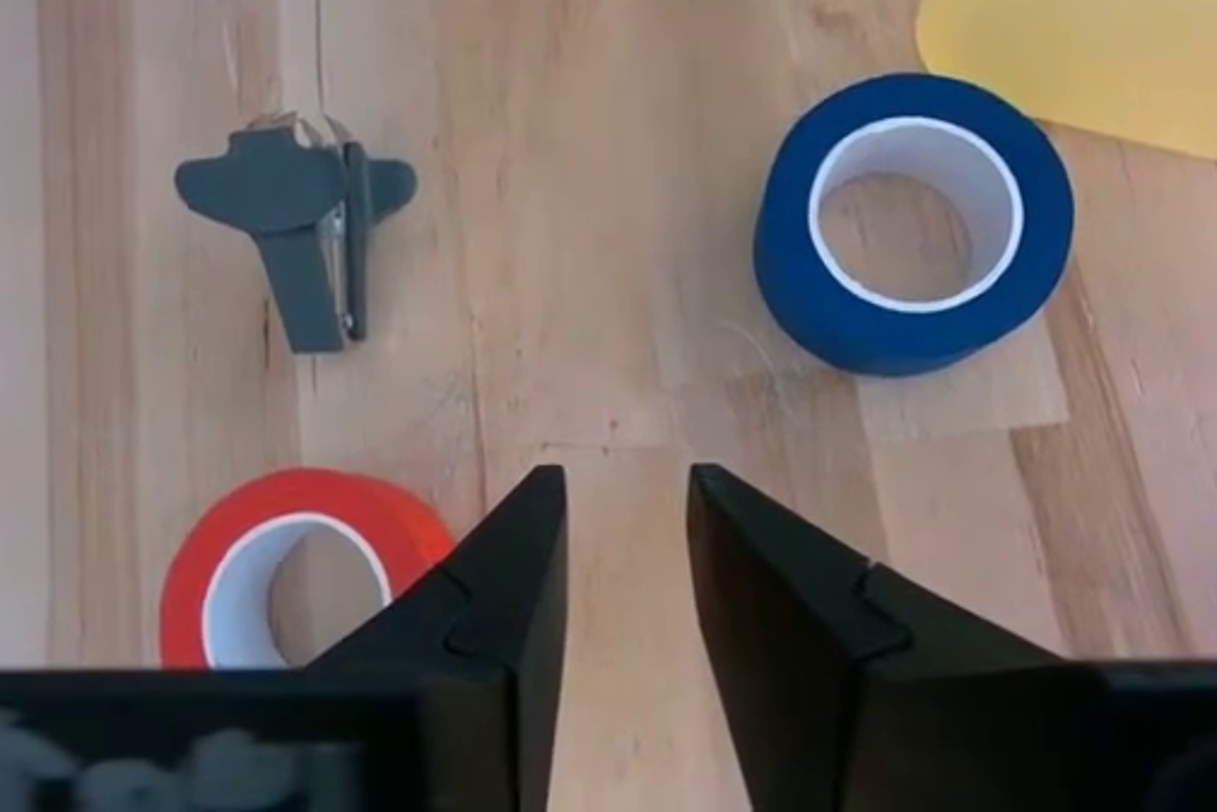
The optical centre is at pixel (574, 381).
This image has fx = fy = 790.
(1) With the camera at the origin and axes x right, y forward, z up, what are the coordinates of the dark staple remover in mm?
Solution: (-56, 165, 32)
